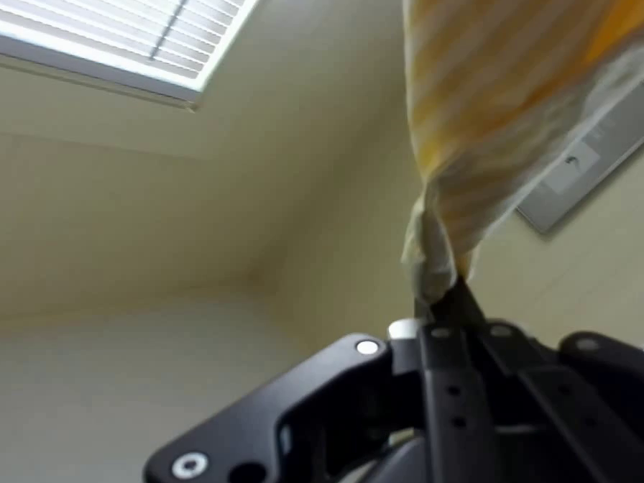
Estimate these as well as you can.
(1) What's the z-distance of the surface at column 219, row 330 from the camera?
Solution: Estimated at 194.4 cm.
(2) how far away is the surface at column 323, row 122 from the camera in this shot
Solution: Estimated at 164.7 cm.
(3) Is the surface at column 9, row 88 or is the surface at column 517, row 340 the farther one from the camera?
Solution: I'd go with the surface at column 9, row 88.
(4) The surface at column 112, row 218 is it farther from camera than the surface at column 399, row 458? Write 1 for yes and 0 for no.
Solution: 1
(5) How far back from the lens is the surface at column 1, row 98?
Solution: Around 90.7 cm.
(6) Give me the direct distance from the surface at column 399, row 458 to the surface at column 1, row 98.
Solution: It's about 102.1 cm.
